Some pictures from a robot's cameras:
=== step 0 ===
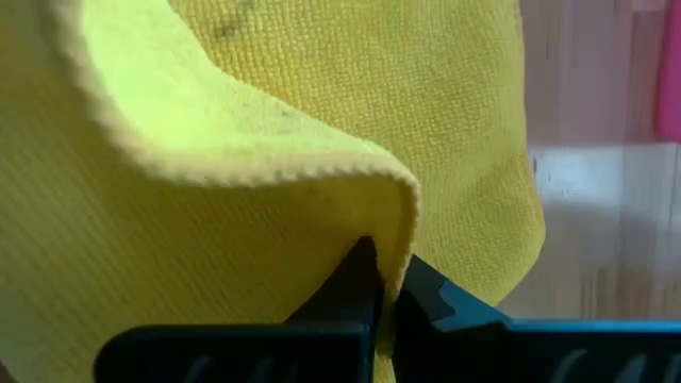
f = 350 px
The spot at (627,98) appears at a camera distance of 16.2 cm.
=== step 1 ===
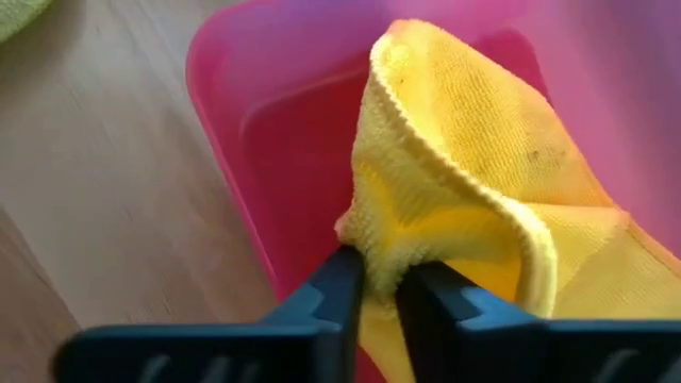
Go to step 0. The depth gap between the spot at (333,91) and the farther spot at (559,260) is 4.8 cm.
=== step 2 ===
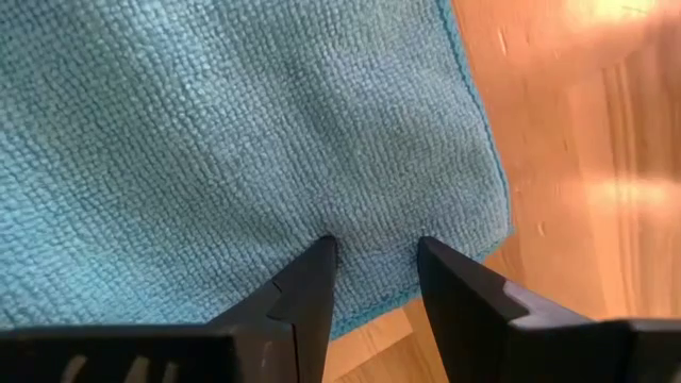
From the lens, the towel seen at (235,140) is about 9.1 cm away.
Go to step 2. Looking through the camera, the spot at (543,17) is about 11.0 cm away.
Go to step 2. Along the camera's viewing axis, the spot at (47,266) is 8.4 cm out.
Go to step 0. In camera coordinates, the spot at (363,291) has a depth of 7.0 cm.
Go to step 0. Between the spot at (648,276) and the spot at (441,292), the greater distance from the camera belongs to the spot at (648,276).
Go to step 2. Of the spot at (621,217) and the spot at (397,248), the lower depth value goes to the spot at (397,248).
